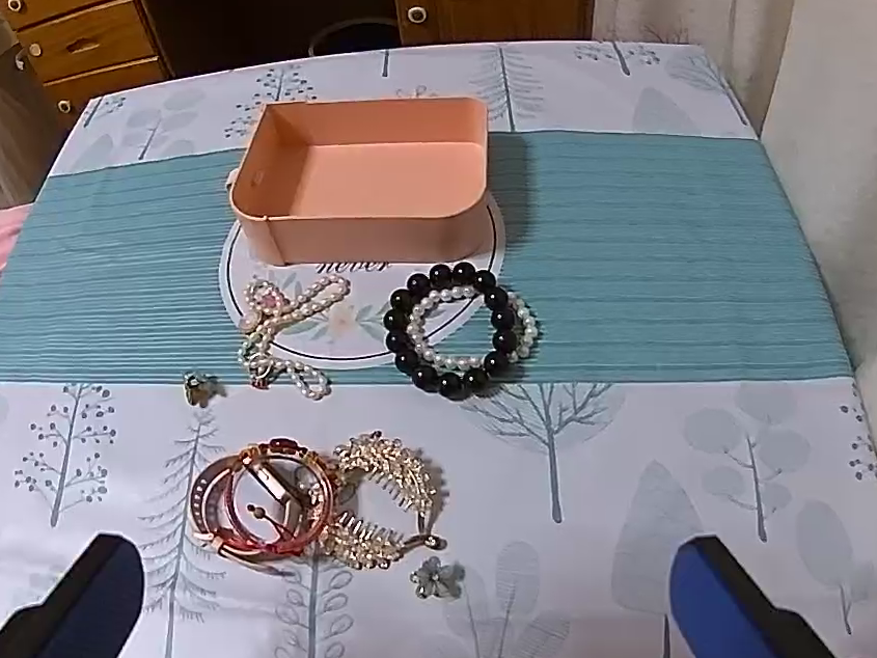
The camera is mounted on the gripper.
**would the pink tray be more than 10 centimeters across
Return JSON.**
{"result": true}

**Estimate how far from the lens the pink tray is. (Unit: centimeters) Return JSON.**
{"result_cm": 47.8}

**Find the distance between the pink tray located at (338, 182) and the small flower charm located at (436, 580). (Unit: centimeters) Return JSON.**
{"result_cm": 30.6}

